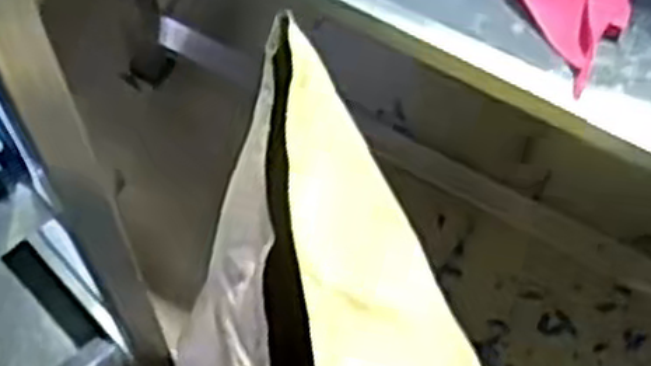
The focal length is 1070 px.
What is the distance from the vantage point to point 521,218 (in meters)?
1.40

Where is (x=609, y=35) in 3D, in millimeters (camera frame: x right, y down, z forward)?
(262, -135, 968)

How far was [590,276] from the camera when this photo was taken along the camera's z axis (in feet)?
4.39

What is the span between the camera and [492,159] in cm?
142.6

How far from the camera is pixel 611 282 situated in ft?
4.38

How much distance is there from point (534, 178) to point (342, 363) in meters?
0.67

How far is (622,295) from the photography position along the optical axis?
52.23 inches

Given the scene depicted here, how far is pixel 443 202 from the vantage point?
135.2 cm

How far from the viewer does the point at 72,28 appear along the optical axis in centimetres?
133.4

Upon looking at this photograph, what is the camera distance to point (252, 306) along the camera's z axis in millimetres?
770

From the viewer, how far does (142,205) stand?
140.3 centimetres

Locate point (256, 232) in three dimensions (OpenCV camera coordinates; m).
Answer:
(-0.049, 0.035, 0.785)

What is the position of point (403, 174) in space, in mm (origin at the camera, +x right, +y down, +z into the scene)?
(101, -11, 1368)
